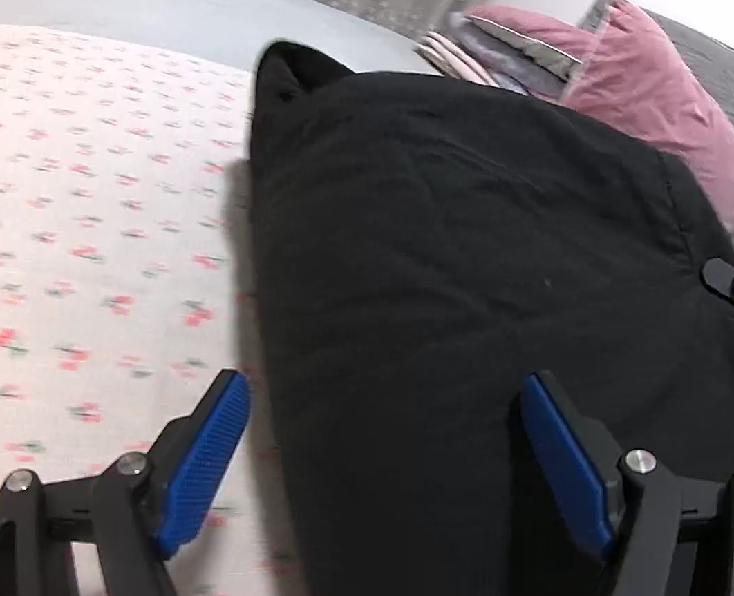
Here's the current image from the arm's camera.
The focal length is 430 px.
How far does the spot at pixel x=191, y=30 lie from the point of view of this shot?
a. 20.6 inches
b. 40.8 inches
a. 20.6 inches
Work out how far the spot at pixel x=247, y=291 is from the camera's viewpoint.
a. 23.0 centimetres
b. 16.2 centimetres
a. 23.0 centimetres
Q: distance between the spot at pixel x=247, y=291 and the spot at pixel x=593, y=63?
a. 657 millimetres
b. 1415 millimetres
a. 657 millimetres
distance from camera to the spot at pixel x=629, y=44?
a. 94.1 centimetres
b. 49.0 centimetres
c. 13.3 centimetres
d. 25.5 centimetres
b. 49.0 centimetres
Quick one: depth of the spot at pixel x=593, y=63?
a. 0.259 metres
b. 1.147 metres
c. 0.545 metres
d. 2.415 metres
c. 0.545 metres
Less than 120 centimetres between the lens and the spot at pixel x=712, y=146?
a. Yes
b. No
a. Yes
